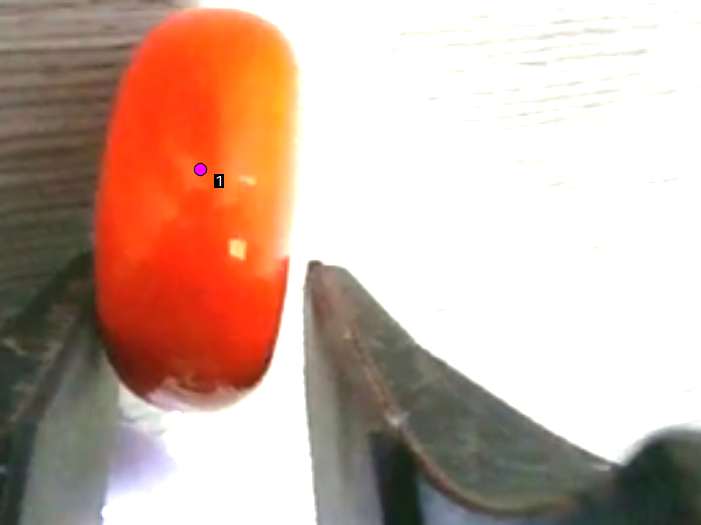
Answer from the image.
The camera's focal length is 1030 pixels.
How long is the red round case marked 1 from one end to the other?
In real life, the red round case marked 1 is about 1.8 inches long.
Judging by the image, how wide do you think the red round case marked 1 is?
The estimated width of the red round case marked 1 is 0.9 inches.
